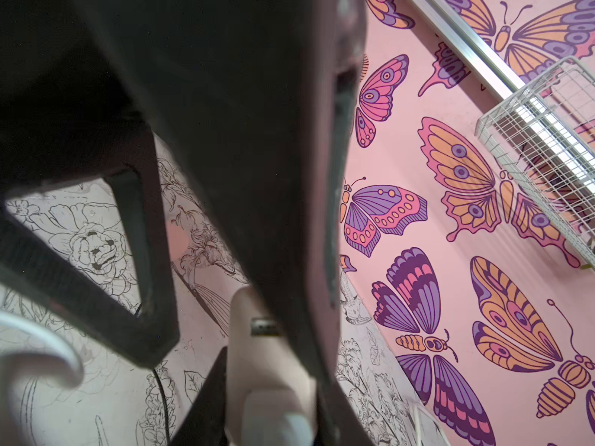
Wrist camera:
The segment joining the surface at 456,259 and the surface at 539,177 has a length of one hundred seventy-one millimetres.
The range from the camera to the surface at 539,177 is four hundred thirty-two millimetres.
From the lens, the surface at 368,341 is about five hundred sixteen millimetres away.
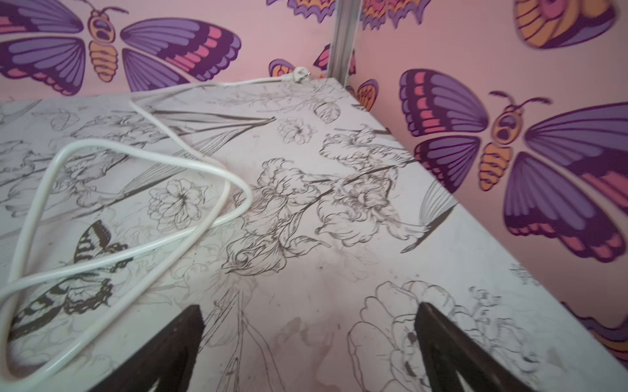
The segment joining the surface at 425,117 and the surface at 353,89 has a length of two hundred millimetres.
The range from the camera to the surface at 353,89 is four hundred sixty-eight millimetres.
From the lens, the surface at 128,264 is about one hundred seventy-seven millimetres away.
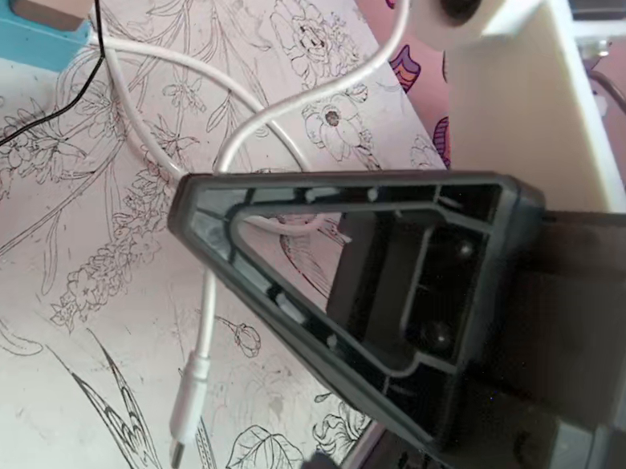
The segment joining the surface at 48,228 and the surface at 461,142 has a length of two hundred four millimetres.
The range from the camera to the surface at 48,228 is two hundred seventy-one millimetres.
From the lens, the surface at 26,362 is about two hundred forty-three millimetres away.
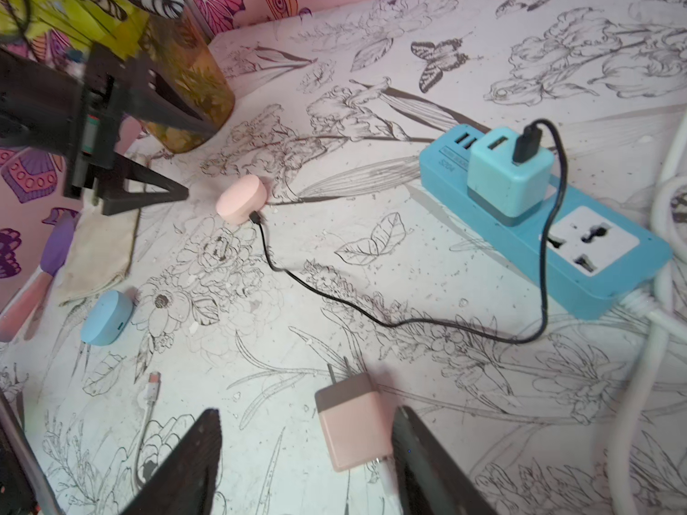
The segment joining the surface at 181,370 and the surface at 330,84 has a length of three hundred seventy-three millimetres.
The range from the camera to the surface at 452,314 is two hundred thirty-three millimetres.
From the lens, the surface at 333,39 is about four hundred sixty-five millimetres away.
